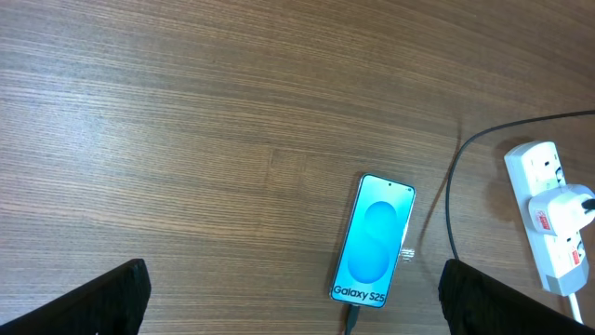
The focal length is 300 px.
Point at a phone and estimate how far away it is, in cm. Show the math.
Location: (383, 206)
Endpoints: (356, 303), (390, 181)
Size in pixels = √((390 − 356)² + (303 − 181)²) = 127 px
Physical size ≈ 14.4 cm
Depth = focal length × physical size ÷ size in pixels = 300 × 14.4 ÷ 127 = 34.0 cm
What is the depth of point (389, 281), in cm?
34.6
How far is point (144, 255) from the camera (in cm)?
29.3
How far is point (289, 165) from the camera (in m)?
0.324
